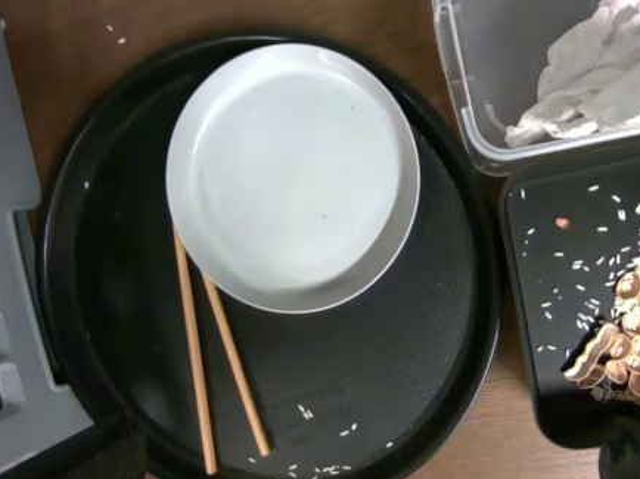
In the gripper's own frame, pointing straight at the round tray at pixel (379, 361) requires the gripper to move down.
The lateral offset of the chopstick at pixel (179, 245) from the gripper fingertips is 153 mm left.
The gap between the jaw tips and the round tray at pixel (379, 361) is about 269 mm.
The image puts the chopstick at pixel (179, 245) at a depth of 377 mm.
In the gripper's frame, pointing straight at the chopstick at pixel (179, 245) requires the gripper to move down.
